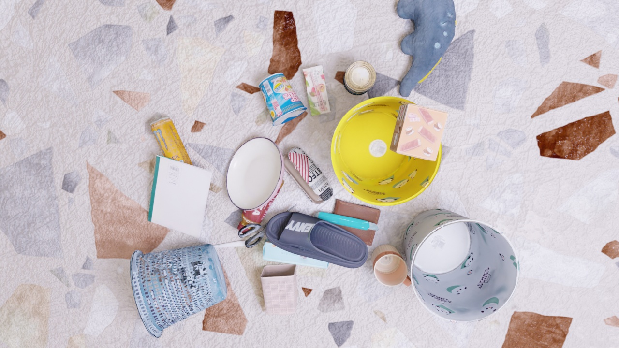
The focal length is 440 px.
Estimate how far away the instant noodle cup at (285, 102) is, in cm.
112.5
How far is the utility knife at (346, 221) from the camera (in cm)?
115.6
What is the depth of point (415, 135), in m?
0.82
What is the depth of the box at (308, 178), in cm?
116.4
